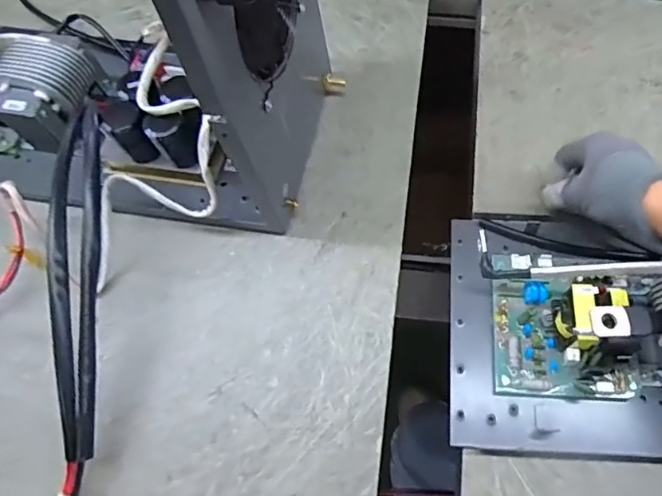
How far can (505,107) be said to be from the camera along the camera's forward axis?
1.738 feet

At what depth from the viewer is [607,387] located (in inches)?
15.50

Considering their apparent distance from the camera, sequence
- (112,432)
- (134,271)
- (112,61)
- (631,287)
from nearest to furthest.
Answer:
(631,287)
(112,432)
(134,271)
(112,61)

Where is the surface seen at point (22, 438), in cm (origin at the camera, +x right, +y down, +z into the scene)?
(-24.2, 15.0, 47.8)

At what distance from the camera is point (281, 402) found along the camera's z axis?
0.45m

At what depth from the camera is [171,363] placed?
0.48 m

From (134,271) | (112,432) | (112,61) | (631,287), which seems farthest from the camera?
(112,61)

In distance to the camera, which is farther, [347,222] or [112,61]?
[112,61]

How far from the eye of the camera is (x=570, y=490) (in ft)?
1.28

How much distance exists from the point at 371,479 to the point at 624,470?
0.640 ft

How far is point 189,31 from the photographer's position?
0.28 m

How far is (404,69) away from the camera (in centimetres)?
56.6

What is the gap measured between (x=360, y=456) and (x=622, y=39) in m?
0.53

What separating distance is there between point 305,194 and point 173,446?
0.794ft

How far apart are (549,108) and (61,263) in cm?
47.8

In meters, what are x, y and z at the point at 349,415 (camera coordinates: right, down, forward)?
(0.019, 0.134, 0.436)

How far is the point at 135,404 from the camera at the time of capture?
46.8cm

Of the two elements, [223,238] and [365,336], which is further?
[223,238]

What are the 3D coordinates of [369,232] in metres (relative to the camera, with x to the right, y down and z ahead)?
(0.040, -0.016, 0.498)

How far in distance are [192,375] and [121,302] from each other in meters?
0.10

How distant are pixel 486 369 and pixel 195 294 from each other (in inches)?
10.51

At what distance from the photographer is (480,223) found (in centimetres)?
46.9

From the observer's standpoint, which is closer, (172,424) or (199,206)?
(172,424)
